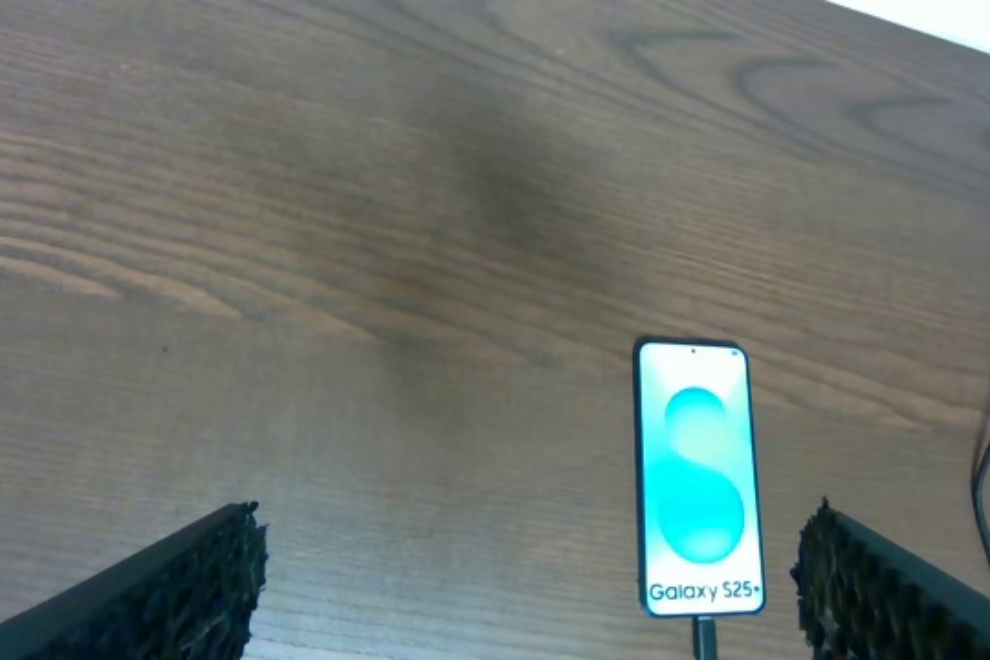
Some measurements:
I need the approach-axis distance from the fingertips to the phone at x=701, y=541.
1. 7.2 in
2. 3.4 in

1

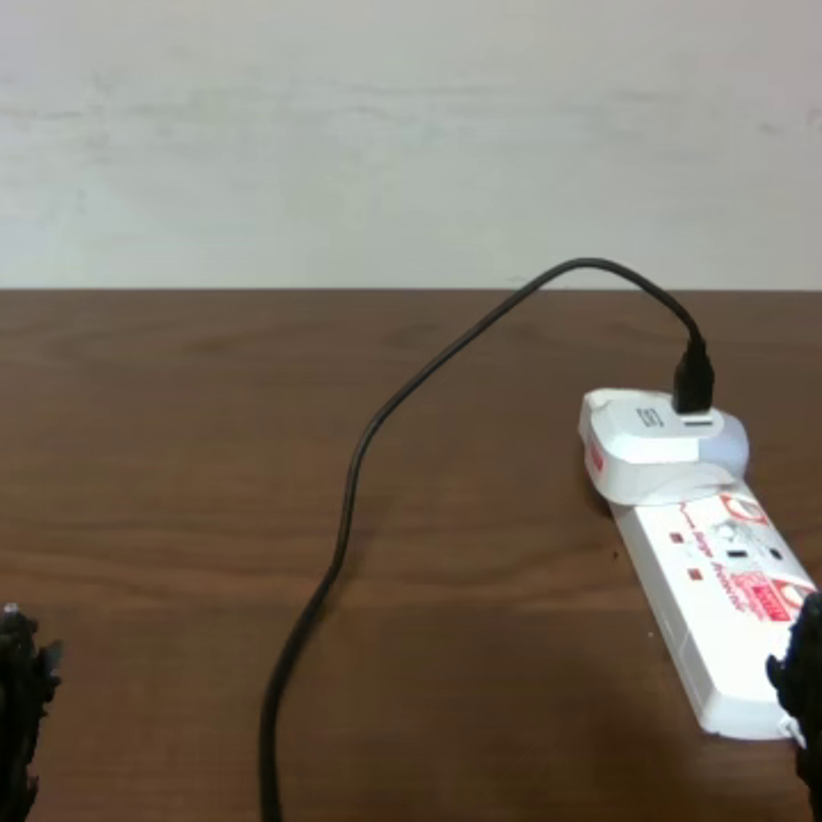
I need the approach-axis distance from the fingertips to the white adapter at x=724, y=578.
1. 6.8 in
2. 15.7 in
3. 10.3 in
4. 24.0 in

1

